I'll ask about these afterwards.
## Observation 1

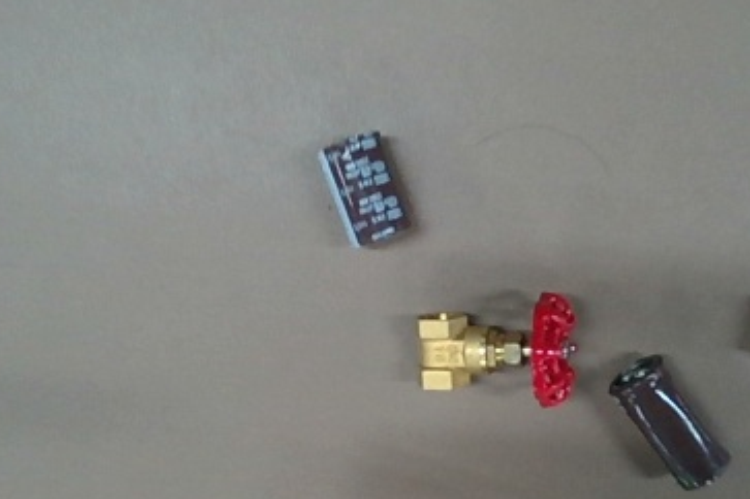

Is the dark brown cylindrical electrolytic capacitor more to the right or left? Right
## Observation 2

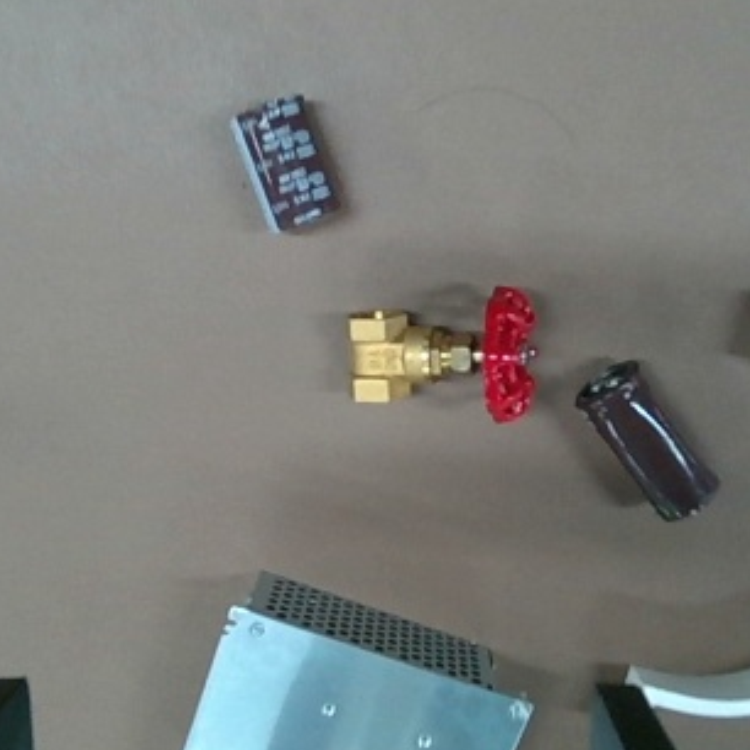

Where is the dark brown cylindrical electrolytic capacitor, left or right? Right
